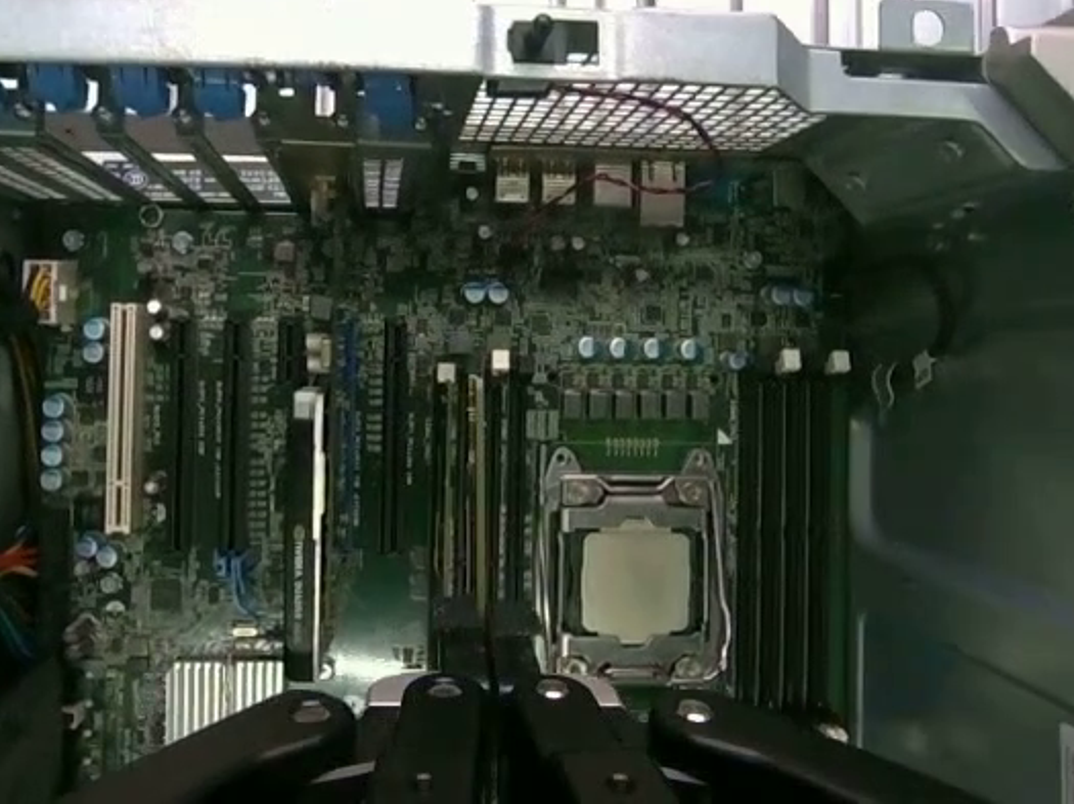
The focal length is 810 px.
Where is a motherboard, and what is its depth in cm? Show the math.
Position in the image: (422, 365)
Opposite edges: (45, 497), (739, 431)
Span in pixels = √((739 - 45)² + (497 - 431)²) = 697 px
Real span ≈ 27.4 cm
Distance from the camera = focal length · real span / span in pixels = 810 · 27.4 / 697 = 31.8 cm
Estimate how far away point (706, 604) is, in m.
0.322
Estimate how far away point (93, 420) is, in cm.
31.1
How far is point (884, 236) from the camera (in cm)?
30.7
